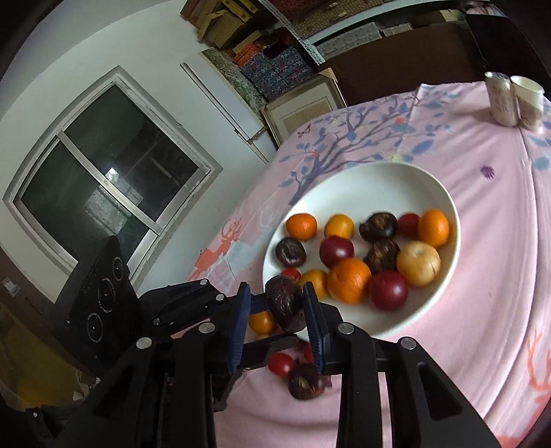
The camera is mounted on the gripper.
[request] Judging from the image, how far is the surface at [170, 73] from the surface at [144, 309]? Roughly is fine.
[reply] That's roughly 157 cm.
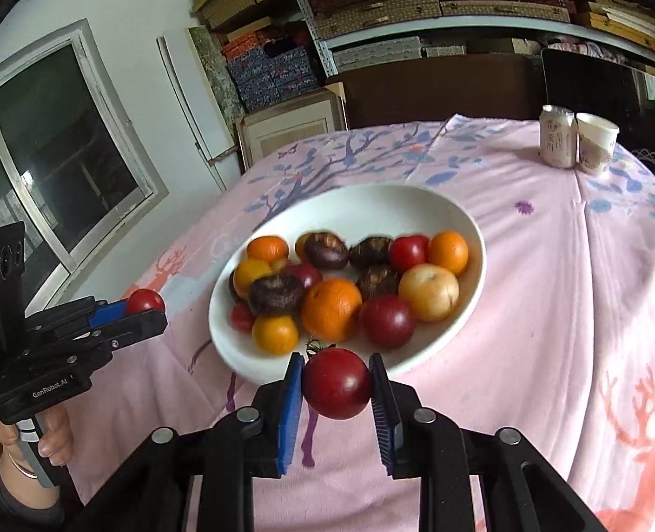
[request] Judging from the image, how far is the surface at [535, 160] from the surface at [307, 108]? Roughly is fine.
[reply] That's roughly 111 cm.
